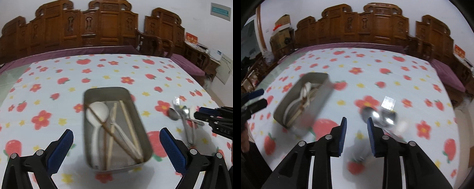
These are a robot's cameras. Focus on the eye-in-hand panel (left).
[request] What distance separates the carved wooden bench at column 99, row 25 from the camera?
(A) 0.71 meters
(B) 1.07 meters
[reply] B
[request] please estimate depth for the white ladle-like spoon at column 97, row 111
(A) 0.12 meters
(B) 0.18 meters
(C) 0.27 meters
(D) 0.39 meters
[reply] C
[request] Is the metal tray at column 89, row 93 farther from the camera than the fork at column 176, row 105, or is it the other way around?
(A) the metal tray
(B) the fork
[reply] B
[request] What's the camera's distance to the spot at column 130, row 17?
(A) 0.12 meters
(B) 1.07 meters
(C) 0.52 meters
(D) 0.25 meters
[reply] B
